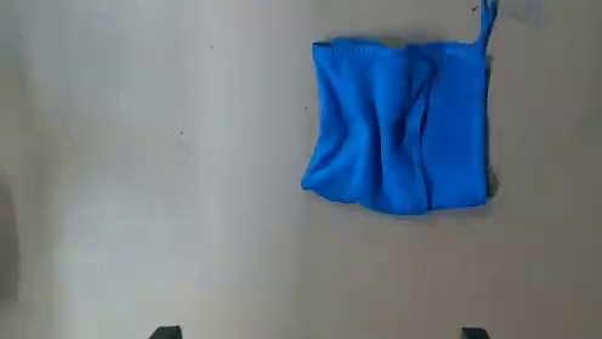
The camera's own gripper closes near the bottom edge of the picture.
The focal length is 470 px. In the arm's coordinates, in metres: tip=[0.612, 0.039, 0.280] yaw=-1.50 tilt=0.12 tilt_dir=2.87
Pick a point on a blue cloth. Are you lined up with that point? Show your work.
Blue cloth: pixel (402, 140)
Going straight down, the gripper lands at: (354, 161)
Offset right in the picture ≈ 0.041 m
Offset up in the picture ≈ 0.018 m
Picture right, in the arm's axes = (cos(yaw), sin(yaw)) = (cos(-1.50), sin(-1.50)) = (0.071, -0.997)
Picture up, in the arm's axes = (-sin(yaw), cos(yaw)) = (0.997, 0.071)
Move = offset right · picture right + offset up · picture up = 0.041 · (0.071, -0.997) + 0.018 · (0.997, 0.071) = (0.021, -0.040) m
New position = tip + move = (0.612, 0.039) + (0.021, -0.040) = (0.633, -0.001) m
Length of the move = √(0.021² + (-0.040)²) = 0.045 m
Lined up (within 0.02 m)? 0.045 ≥ 0.02, so no
